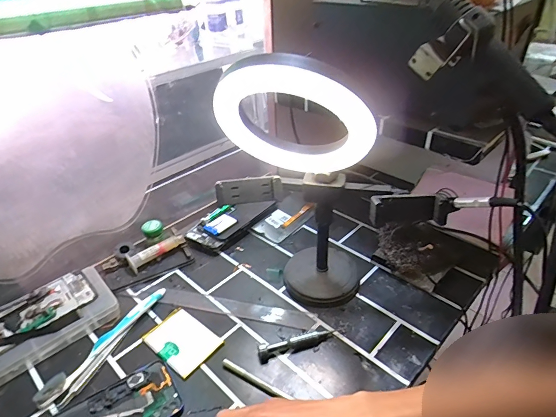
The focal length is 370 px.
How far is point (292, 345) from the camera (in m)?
0.442
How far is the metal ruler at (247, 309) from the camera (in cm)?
50.7
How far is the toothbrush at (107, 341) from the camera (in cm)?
46.4
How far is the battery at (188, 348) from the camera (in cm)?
46.2
